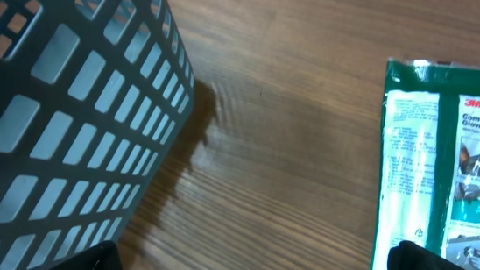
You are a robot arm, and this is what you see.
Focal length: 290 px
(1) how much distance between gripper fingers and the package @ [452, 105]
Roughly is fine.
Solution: 305 mm
